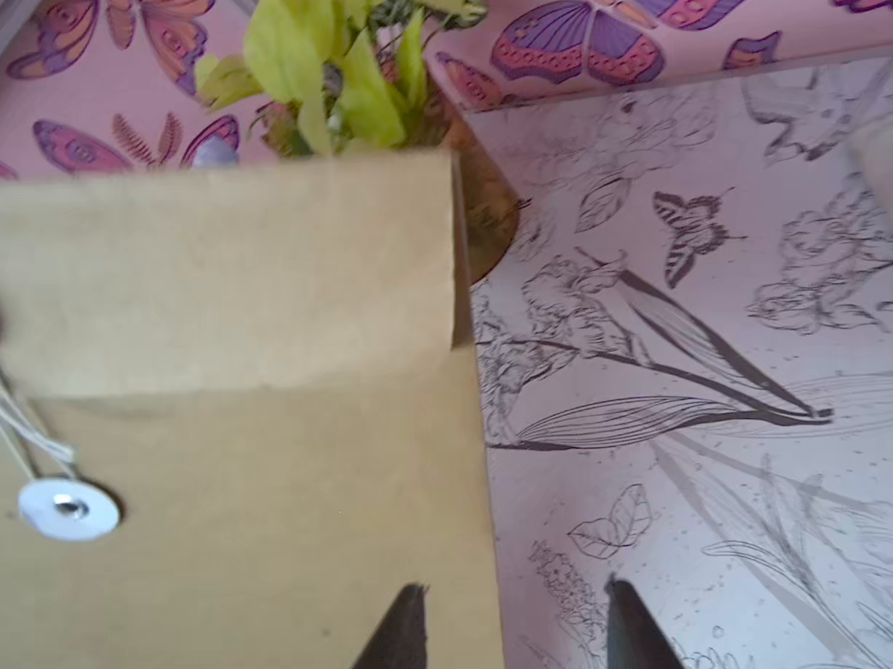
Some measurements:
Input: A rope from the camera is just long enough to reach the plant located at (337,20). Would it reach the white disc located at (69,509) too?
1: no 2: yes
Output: 2
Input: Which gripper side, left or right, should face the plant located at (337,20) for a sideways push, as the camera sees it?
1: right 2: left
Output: 2
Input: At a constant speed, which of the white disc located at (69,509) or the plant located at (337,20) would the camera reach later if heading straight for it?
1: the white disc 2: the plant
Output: 2
